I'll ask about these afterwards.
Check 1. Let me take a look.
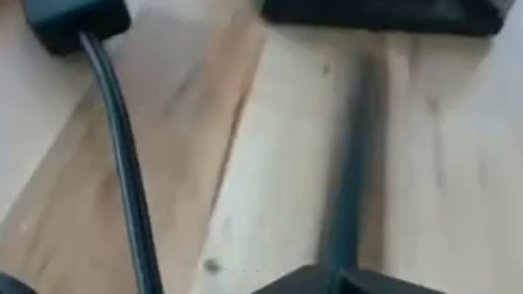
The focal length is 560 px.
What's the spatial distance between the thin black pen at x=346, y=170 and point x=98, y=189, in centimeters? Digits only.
6.9
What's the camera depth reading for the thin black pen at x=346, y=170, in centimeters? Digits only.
16.3
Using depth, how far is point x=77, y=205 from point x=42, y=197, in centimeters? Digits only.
0.9
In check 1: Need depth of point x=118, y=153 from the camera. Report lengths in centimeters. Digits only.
14.2
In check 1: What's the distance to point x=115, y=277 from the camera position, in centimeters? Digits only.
12.4
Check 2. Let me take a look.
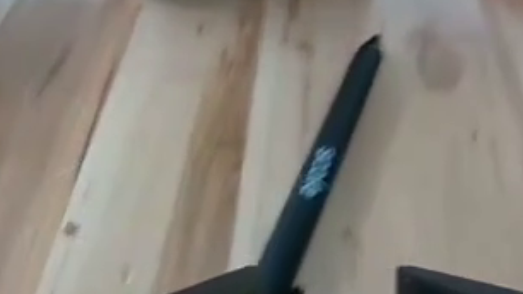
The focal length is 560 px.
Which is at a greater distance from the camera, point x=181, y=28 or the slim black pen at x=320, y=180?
point x=181, y=28
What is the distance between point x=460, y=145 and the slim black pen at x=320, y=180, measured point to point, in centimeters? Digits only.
5.4
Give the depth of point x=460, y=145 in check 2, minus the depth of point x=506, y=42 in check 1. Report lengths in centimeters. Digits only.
-5.7
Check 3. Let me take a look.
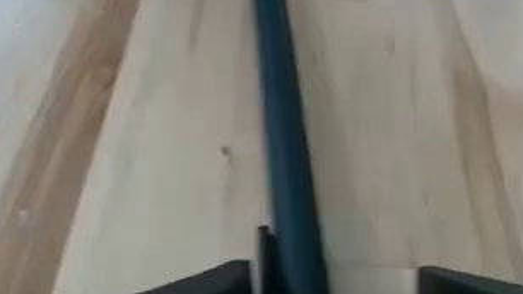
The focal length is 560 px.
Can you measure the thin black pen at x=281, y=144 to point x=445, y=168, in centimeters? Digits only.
3.6
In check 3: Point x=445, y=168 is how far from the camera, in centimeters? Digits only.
11.9
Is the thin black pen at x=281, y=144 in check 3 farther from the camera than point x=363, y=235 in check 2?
no
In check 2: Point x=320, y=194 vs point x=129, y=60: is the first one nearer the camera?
yes
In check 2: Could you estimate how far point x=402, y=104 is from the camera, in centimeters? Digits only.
19.2
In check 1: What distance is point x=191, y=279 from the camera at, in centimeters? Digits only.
12.7
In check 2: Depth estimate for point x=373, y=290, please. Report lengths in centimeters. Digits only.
14.3
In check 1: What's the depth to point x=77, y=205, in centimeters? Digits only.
13.6
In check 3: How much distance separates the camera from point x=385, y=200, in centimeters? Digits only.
11.3
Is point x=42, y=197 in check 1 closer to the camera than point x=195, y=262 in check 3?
no
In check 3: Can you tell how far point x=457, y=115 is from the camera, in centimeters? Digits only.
12.8
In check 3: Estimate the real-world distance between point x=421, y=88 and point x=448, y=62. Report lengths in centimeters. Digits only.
1.2
